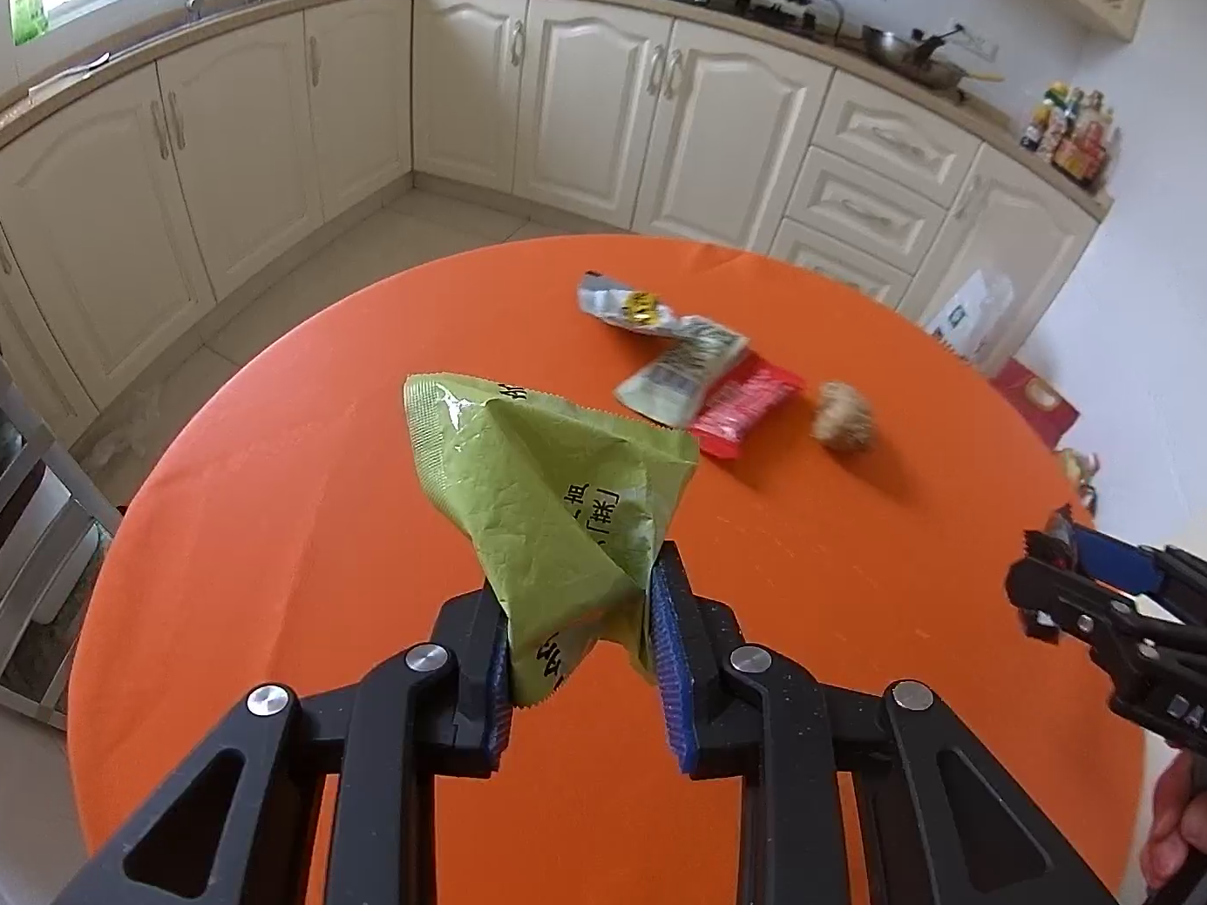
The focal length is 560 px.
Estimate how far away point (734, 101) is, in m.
1.146
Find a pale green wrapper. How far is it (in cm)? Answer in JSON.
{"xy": [535, 476], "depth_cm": 10.1}
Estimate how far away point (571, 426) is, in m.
0.107
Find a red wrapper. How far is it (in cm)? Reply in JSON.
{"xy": [757, 385], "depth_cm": 26.6}
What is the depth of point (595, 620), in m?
0.101
